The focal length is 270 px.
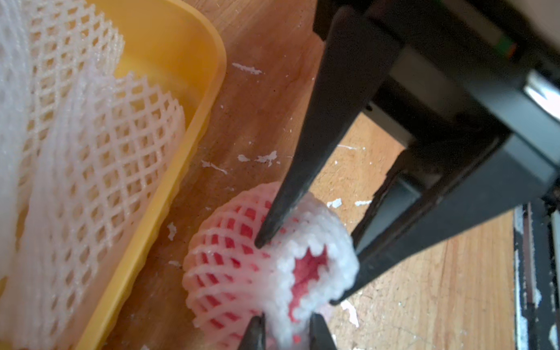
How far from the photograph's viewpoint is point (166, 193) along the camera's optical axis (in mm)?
128

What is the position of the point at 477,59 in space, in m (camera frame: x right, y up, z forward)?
(0.053, 0.029, 0.072)

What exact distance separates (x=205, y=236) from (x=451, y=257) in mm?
215

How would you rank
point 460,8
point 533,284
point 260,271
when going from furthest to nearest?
point 533,284
point 260,271
point 460,8

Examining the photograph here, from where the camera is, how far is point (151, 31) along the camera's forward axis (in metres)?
0.20

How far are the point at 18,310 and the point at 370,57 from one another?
0.17m

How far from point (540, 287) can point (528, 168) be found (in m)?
0.26

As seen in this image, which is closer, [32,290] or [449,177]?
[449,177]

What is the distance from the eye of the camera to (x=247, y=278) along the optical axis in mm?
99

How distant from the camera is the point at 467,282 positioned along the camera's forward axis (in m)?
0.22

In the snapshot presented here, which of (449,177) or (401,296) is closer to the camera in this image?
(449,177)

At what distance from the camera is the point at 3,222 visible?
0.419 feet

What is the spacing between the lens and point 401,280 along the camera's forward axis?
21.0cm

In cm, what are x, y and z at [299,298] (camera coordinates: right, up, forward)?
(0.7, -4.1, 9.6)

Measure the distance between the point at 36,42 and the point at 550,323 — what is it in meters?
0.42

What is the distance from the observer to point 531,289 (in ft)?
0.78

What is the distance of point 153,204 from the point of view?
125mm

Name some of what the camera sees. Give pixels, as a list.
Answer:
- apple (307, 271)
- foam net (331, 250)
- yellow tray (204, 76)
